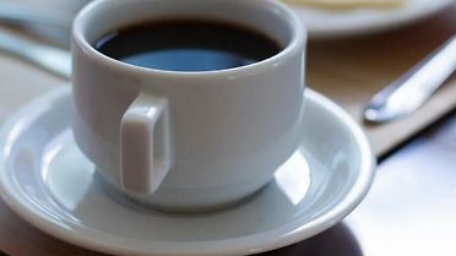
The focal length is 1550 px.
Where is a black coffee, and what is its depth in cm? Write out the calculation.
Pixel: (188, 44)
Edge pixels: (97, 44), (278, 47)
Span in pixels = √((278 - 97)² + (47 - 44)²) = 181 px
Physical span ≈ 7.2 cm
Distance from the camera = focal length · physical span / span in pixels = 1550 · 7.2 / 181 = 61.7 cm
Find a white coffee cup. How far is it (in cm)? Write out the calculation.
Pixel: (183, 105)
Edge pixels: (72, 98), (300, 101)
Span in pixels = √((300 - 72)² + (101 - 98)²) = 228 px
Physical span ≈ 8.5 cm
Distance from the camera = focal length · physical span / span in pixels = 1550 · 8.5 / 228 = 57.8 cm
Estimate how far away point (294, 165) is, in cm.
62.1
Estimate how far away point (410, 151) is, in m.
0.669
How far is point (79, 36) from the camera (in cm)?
58.6
